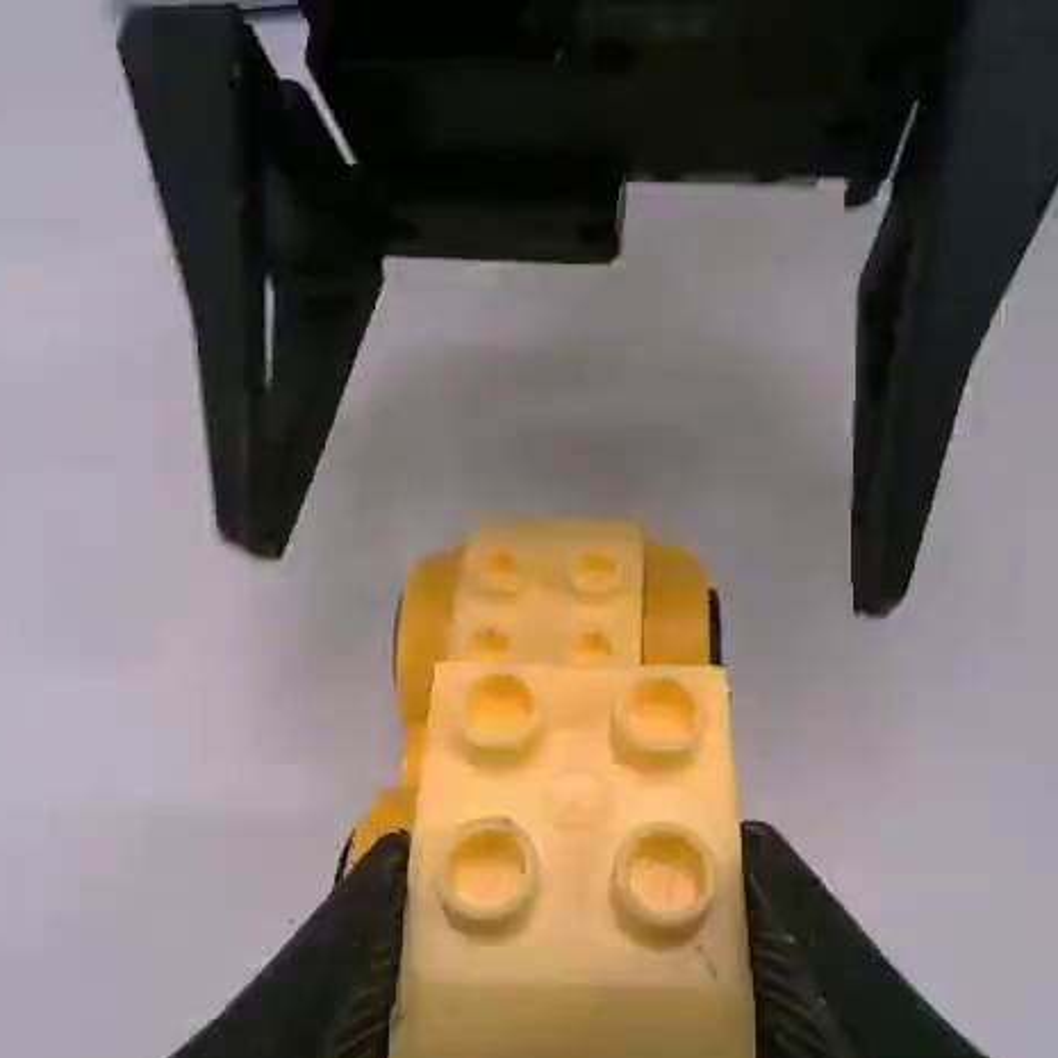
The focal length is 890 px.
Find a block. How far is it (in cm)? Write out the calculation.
Pixel: (576, 954)
Edge pixels: (410, 877), (740, 877)
Size in pixels = 740 - 410 = 330 px
Real size: about 3.1 cm
Distance from the camera = focal length * real size / size in pixels = 890 * 3.1 / 330 = 8.4 cm
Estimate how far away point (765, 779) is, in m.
0.170
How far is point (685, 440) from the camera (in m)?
0.224
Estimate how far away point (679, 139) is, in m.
0.152
